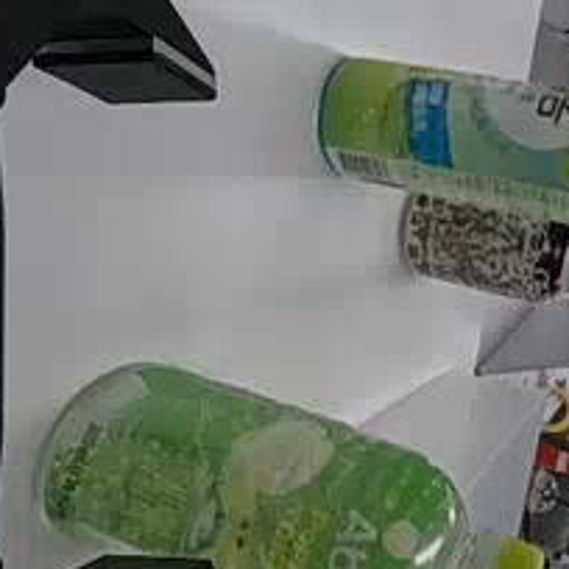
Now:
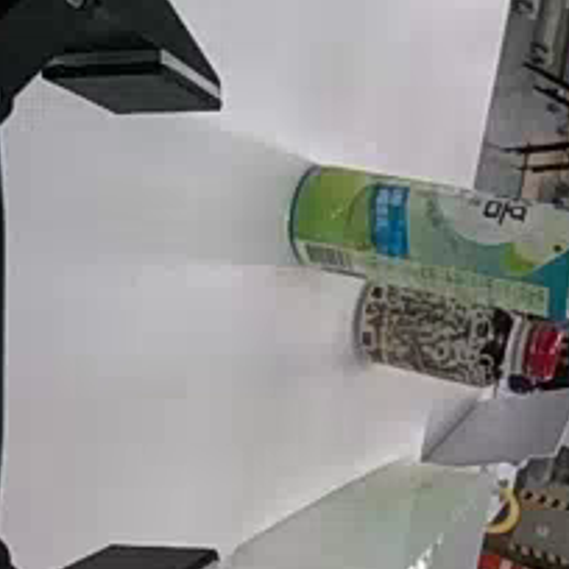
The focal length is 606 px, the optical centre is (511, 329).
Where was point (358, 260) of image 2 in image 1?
[396, 170]
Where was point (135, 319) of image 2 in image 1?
[148, 246]
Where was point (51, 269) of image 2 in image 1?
[38, 196]
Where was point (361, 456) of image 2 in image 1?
[413, 371]
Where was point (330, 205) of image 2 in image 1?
[361, 105]
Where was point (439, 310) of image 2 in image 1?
[489, 221]
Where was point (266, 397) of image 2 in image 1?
[306, 319]
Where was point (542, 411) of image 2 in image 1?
out of view
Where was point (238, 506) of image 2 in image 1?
hidden
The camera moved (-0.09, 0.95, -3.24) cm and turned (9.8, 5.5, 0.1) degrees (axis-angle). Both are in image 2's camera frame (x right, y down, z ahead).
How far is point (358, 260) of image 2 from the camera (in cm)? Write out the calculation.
Match in image 1: (396, 170)
Lens distortion: small
Corrected for the turn = (396, 170) rotated by (-9.8, -5.5, -0.1) degrees = (338, 275)
Shift in x = 338 - 358 = -20 px
Pixels from centre = 338 - 511 = -173 px
Depth = (focal length × move right - pixels from centre × move ahead) / shift = (606 × (-0.09) - (-173) × (-3.24)) / (-20) = (-54.54 - 560.52) / (-20) = -615.06 / (-20) = 30.8 cm
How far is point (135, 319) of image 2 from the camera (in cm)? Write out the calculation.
Match in image 1: (148, 246)
Lens distortion: small
Corrected for the turn = (148, 246) rotated by (-9.8, -5.5, -0.1) degrees = (68, 349)
Shift in x = 68 - 135 = -67 px
Pixels from centre = 68 - 511 = -443 px
Depth = (focal length × move right - pixels from centre × move ahead) / shift = (606 × (-0.09) - (-443) × (-3.24)) / (-67) = (-54.54 - 1435.32) / (-67) = -1489.86 / (-67) = 22.2 cm
